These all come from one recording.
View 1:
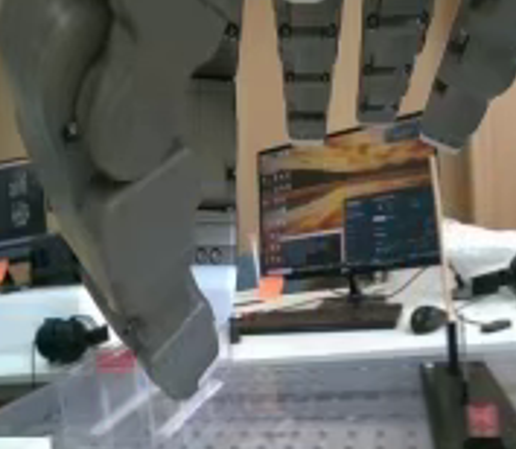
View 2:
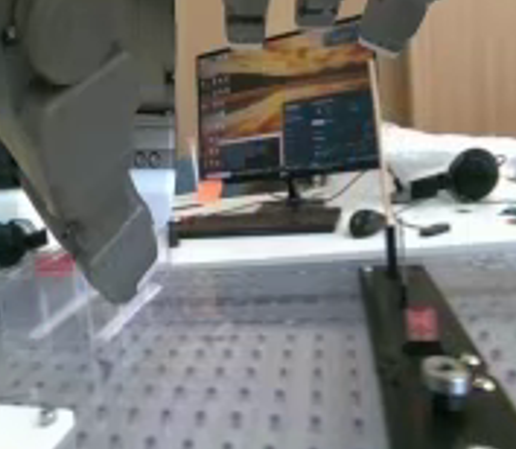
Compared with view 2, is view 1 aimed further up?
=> Yes
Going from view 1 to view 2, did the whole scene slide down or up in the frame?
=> Up
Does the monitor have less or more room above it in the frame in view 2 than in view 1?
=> Less
